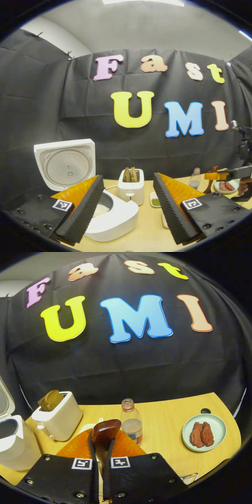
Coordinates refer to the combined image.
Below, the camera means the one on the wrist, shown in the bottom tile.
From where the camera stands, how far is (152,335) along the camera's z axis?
1.815 ft

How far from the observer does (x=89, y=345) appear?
1.900 ft

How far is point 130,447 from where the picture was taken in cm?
9.0

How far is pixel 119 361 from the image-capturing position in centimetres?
60.6

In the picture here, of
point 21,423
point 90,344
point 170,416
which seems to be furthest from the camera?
point 90,344

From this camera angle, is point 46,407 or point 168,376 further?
point 168,376

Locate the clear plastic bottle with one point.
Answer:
(131, 425)

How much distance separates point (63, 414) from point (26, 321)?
2.620 feet

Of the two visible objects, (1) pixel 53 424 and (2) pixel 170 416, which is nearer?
(1) pixel 53 424

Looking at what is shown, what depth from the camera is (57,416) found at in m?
0.318

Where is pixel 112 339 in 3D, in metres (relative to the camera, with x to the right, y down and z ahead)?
(-0.062, -0.231, 0.570)

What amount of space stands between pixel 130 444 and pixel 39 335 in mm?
827

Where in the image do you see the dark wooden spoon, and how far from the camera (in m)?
[104, 432], 0.091 m

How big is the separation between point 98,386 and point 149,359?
0.343 meters

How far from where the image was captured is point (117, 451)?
0.269 feet

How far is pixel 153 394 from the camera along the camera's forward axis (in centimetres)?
66.3

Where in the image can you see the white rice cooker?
[9,442]

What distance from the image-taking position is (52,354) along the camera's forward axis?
0.591 metres

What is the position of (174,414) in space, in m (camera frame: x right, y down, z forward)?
(0.226, 0.175, 0.444)

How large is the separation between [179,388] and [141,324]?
0.459m
